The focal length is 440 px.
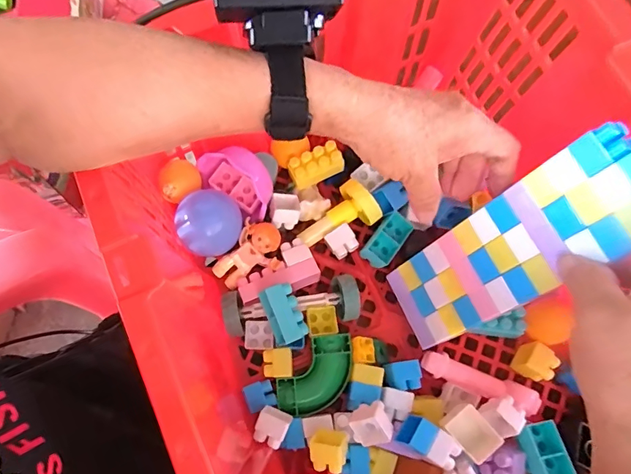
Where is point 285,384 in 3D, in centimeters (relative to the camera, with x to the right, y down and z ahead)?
(-2.7, 12.5, 35.9)

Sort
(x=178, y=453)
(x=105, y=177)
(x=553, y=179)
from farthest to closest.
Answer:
(x=553, y=179), (x=105, y=177), (x=178, y=453)

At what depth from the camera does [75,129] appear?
0.228m

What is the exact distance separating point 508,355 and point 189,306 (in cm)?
27.3

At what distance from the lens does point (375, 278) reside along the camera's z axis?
0.409 metres

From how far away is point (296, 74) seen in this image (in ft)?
0.855

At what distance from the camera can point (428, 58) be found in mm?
436

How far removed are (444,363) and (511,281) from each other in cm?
9.0

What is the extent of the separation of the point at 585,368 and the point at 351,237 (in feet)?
0.674

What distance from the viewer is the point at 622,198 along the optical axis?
27.3 centimetres

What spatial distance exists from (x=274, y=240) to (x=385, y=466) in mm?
198

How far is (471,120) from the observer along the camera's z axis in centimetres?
29.4

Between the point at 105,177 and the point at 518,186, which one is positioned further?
the point at 518,186

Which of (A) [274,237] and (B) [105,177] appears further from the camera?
(A) [274,237]

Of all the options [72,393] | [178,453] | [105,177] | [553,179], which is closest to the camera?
[178,453]

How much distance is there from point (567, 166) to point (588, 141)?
1.6 centimetres

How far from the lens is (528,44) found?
1.195 ft

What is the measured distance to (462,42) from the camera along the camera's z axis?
42.0 cm

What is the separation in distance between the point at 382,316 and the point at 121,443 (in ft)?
0.828

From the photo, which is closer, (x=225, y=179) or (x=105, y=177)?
(x=105, y=177)

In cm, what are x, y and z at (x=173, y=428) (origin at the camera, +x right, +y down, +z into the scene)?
(-7.5, 10.0, 21.2)

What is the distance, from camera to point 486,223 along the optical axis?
0.332m

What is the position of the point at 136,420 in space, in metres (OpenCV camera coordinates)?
(-0.157, 0.160, 0.352)
